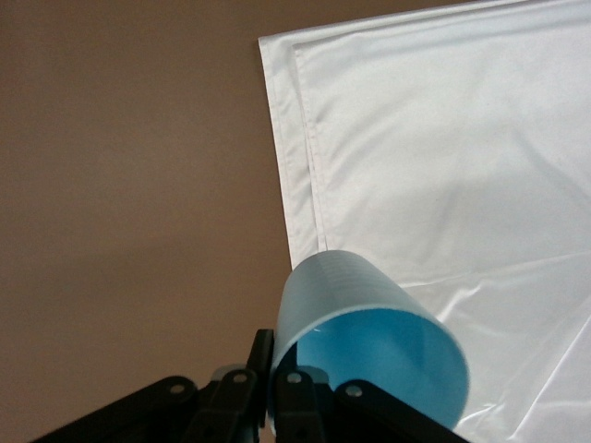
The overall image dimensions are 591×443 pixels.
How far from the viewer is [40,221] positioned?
1.651 feet

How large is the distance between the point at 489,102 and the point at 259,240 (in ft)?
1.191

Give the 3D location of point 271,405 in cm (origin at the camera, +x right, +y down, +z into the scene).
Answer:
(-1.0, 6.4, 12.6)

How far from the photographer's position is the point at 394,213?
1.650ft

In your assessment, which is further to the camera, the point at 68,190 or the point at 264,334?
the point at 68,190

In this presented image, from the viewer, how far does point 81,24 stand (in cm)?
45.2

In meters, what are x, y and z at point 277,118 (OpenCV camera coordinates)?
(-0.028, -0.142, 0.476)

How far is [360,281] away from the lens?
14.9 cm

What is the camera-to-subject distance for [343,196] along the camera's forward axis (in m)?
0.497

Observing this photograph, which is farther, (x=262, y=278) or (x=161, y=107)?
(x=262, y=278)

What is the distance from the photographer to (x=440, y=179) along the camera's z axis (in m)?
0.494

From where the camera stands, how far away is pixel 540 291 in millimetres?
529

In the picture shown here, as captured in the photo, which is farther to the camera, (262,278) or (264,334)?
(262,278)

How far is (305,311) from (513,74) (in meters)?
0.491

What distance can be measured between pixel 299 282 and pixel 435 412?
0.079m

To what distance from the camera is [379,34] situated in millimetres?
453

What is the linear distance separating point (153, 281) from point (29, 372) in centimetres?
25.4
